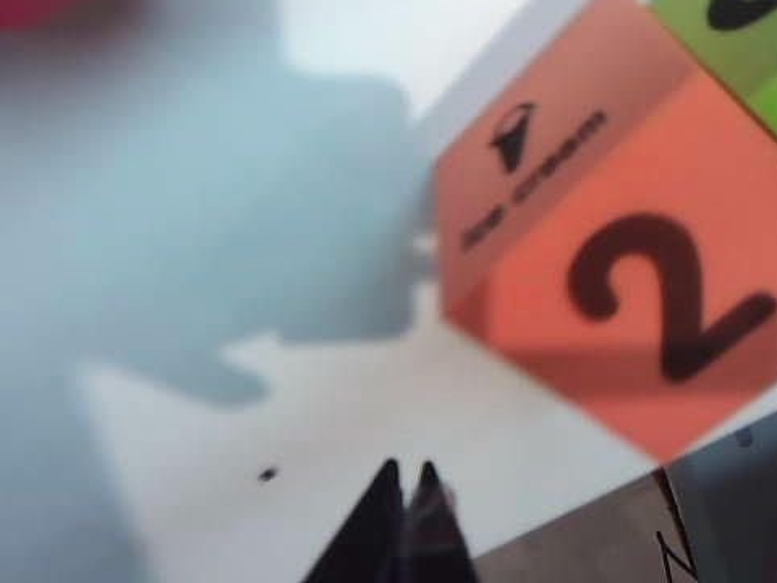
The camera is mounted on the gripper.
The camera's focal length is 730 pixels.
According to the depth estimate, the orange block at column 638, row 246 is 103 mm from the camera.
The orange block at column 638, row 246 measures 68 mm across.
